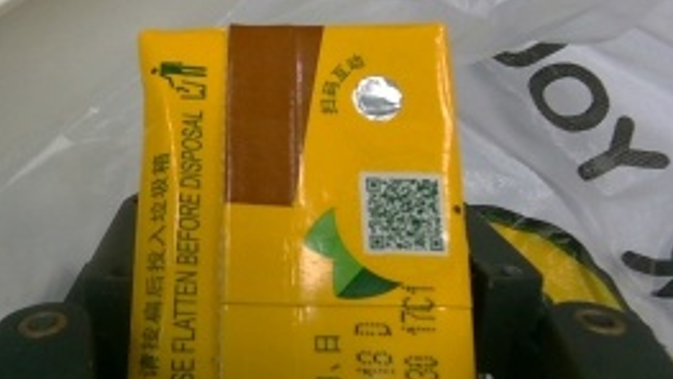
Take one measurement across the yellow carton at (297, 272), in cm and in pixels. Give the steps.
Physical span: about 4.5 cm
Edges: (136, 272), (467, 272)
Span in the image = 467 - 136 = 331 px
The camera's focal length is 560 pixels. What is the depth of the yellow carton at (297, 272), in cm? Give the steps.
Distance from the camera = focal length * physical span / span in the image = 560 * 4.5 / 331 = 7.6 cm
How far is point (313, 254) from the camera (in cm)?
7.5
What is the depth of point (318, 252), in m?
0.075
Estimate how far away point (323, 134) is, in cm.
7.9
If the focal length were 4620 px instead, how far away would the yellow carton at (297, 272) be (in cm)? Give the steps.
Distance from the camera = focal length * physical span / span in the image = 4620 * 4.5 / 331 = 62.8 cm
